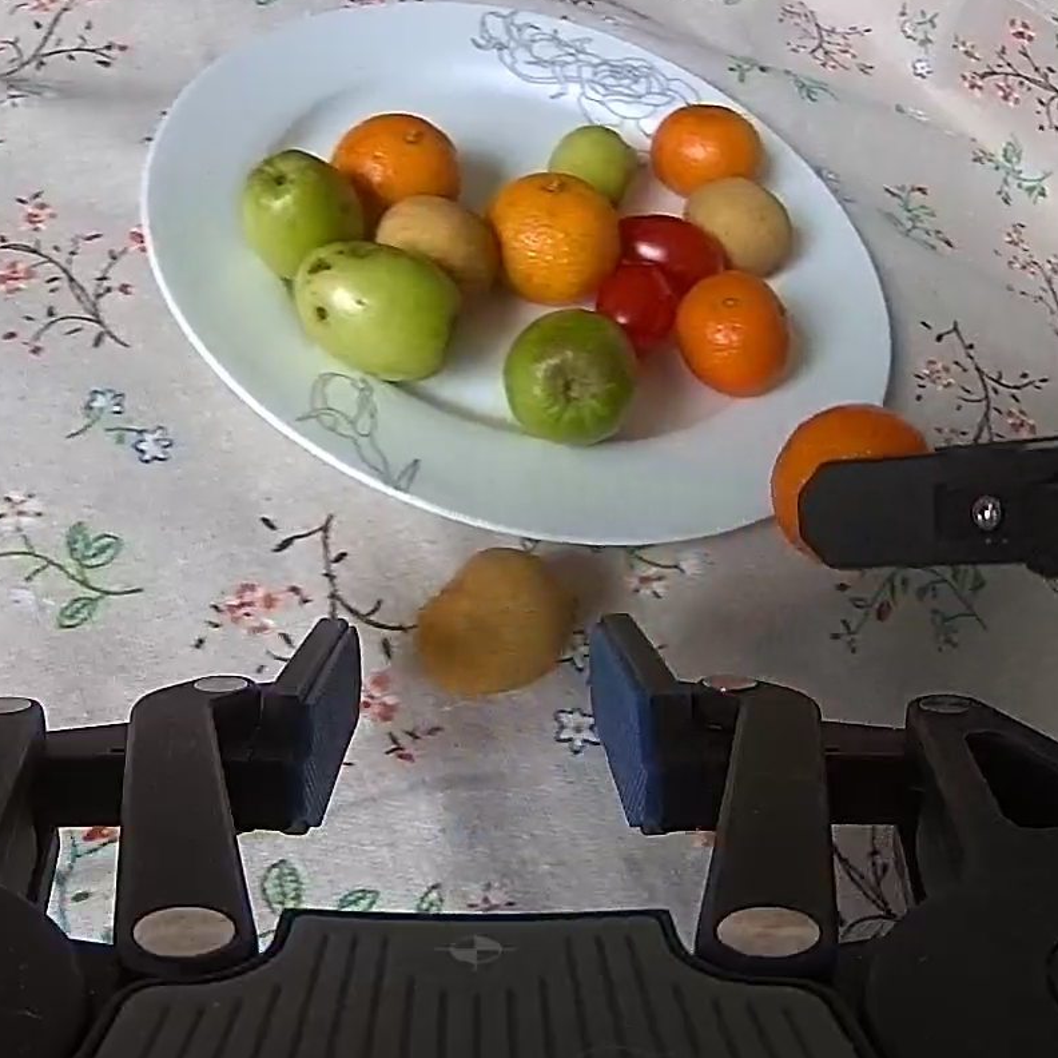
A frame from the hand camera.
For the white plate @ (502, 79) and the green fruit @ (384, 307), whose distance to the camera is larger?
white plate
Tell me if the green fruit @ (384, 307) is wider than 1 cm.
yes
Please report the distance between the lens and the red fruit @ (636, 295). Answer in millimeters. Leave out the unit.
236
